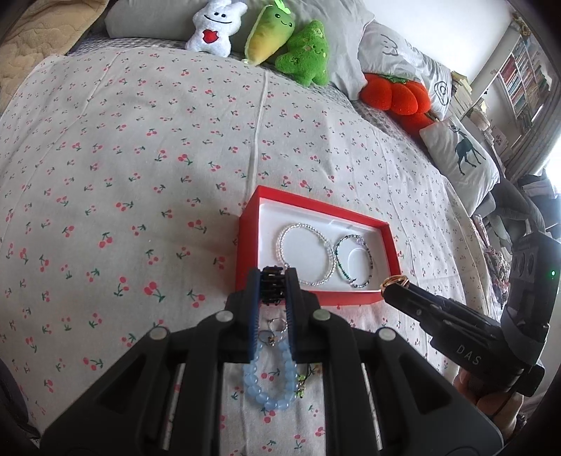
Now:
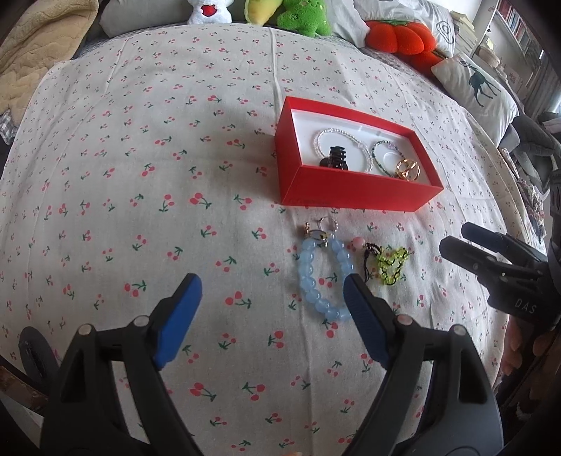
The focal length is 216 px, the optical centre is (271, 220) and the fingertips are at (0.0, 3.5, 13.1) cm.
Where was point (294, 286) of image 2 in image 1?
[237, 379]
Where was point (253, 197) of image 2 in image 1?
[207, 293]
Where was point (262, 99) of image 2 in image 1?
[235, 166]
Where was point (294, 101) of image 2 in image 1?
[265, 190]
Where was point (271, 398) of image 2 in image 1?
out of view
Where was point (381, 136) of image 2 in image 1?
[351, 230]
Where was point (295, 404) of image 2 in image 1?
out of view
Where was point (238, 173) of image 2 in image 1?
[195, 263]
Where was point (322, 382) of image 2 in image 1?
[257, 454]
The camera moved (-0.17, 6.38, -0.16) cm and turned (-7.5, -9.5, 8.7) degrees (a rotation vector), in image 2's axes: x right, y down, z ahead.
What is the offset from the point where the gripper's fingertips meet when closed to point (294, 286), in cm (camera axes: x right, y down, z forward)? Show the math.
Same point in image 1: (237, 379)
Lens distortion: too large to triangulate
Depth by eye: about 16.0 cm
Right of the camera: about 1.8 cm
Down from the camera: about 5.1 cm
Offset = (right, down, depth) - fingertips = (1.8, 5.1, 16.0) - (0.0, 3.5, 13.1) = (1.8, 1.6, 2.9) cm
If I closed now, would that point be between the fingertips? no
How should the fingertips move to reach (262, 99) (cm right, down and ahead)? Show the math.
Same point in image 1: (235, 166)
Lens distortion: too large to triangulate
Depth by eye: about 24.9 cm
Right of the camera: about -1.2 cm
Down from the camera: about -15.8 cm
Offset = (right, down, depth) - fingertips = (-1.2, -15.8, 24.9) - (0.0, 3.5, 13.1) = (-1.2, -19.3, 11.8) cm
If I closed now, would that point be between the fingertips? no
